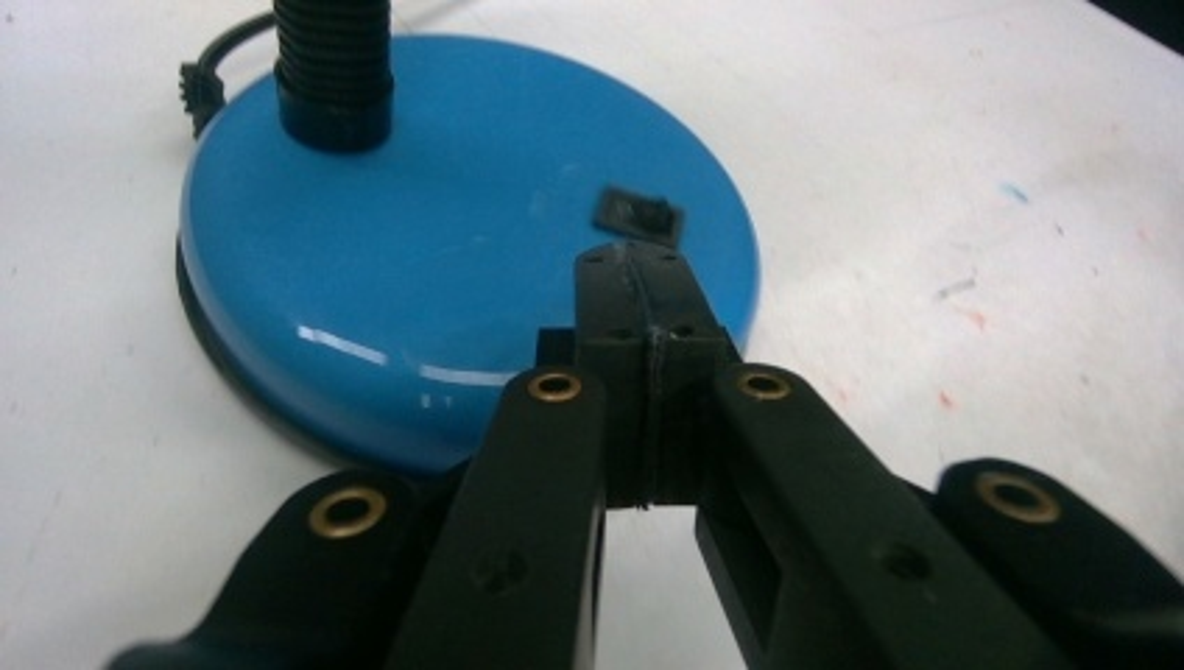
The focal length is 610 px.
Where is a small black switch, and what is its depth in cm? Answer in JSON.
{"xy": [638, 213], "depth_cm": 14.9}
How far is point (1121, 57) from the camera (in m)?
0.394
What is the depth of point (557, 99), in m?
0.172
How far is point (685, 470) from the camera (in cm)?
8.7
